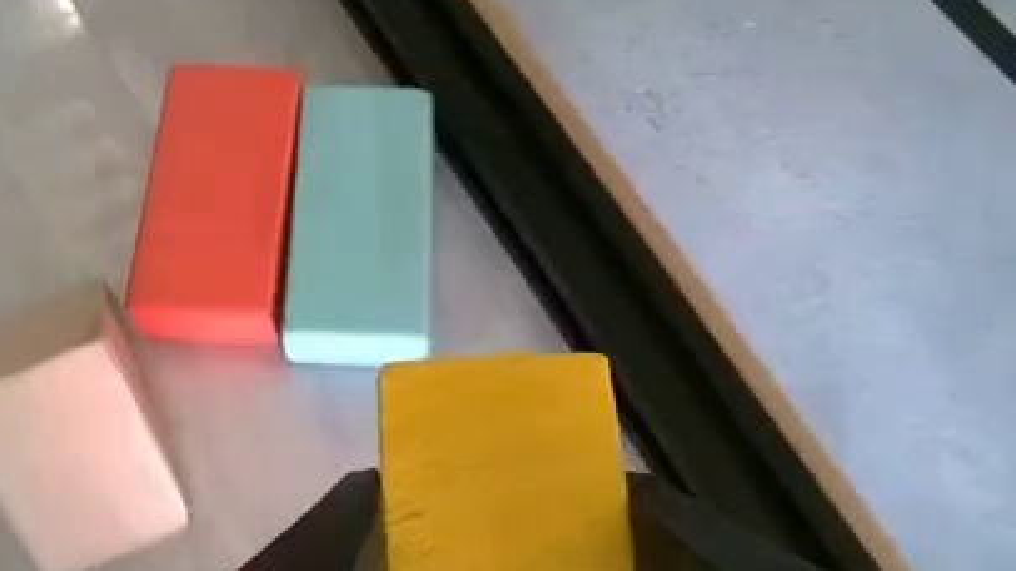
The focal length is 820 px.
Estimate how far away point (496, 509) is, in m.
0.098
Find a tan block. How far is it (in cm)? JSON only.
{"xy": [71, 454], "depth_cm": 14.9}
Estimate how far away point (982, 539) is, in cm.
63.8
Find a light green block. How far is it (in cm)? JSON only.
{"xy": [361, 224], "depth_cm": 16.9}
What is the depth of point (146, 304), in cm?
16.2
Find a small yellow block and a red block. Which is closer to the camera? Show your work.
Small yellow block: pixel (501, 484), depth ≈ 9.9 cm
Red block: pixel (216, 199), depth ≈ 17.0 cm
Depths: 9.9 < 17.0
Answer: small yellow block
